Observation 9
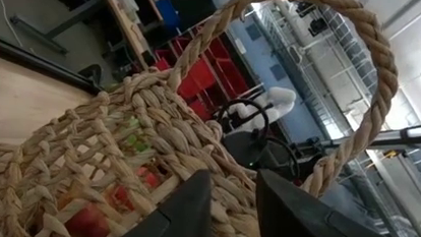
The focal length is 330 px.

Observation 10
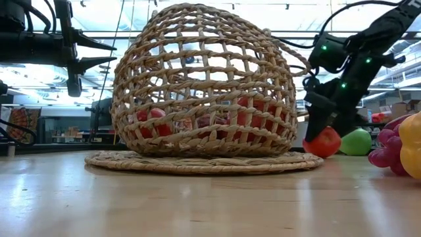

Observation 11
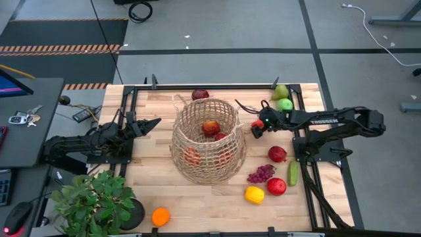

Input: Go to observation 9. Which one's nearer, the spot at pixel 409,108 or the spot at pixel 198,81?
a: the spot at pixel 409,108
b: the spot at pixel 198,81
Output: b
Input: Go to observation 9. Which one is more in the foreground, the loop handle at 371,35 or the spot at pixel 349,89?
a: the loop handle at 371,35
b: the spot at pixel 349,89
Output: a
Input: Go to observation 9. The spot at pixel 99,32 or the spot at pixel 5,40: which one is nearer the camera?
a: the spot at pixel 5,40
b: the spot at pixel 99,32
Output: a
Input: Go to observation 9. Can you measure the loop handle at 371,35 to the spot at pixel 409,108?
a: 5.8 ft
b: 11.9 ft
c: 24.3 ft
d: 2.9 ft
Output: b
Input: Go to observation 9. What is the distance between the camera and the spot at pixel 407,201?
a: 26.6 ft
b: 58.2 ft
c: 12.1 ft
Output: c
